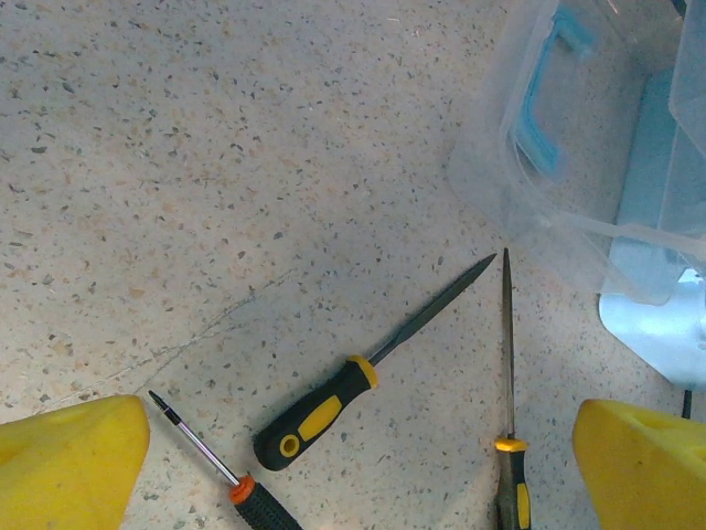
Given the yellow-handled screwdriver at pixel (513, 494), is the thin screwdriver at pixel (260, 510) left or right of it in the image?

left

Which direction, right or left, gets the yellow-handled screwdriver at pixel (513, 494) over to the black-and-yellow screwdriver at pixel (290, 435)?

left

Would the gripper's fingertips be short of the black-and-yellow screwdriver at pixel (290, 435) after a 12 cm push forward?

no

